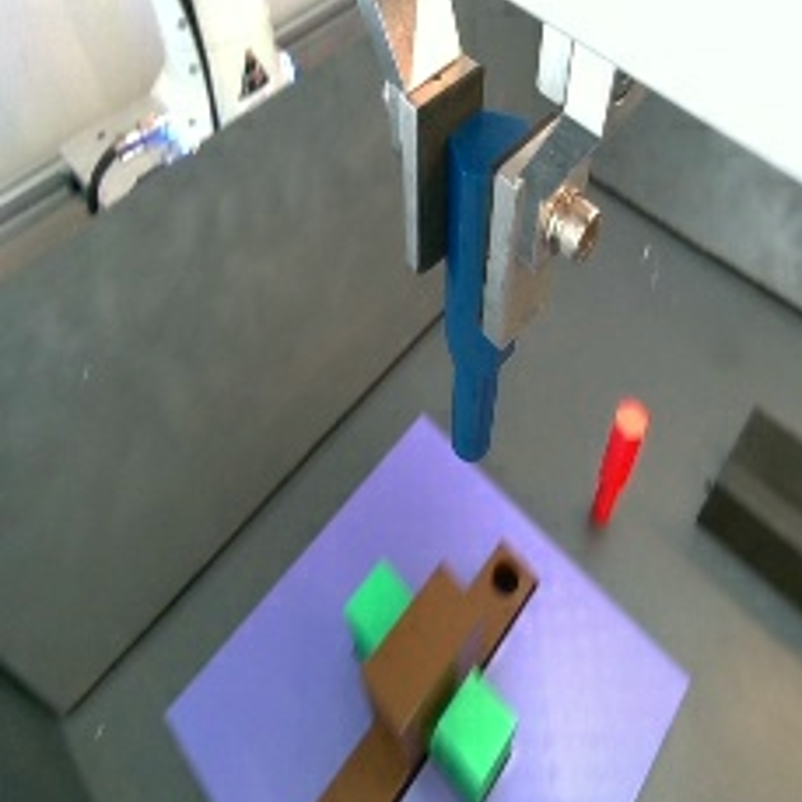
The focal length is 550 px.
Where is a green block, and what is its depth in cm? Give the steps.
Location: (471, 740)
Edge pixels: (443, 720), (506, 758)
Size in the image = √((506 − 443)² + (758 − 720)²) = 74 px
Real size ≈ 3.6 cm
Depth = focal length × real size / size in the image = 550 × 3.6 / 74 = 26.8 cm
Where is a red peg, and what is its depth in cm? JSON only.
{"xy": [632, 425], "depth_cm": 37.2}
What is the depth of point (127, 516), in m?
0.400
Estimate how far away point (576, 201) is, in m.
0.124
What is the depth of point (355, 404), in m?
0.510
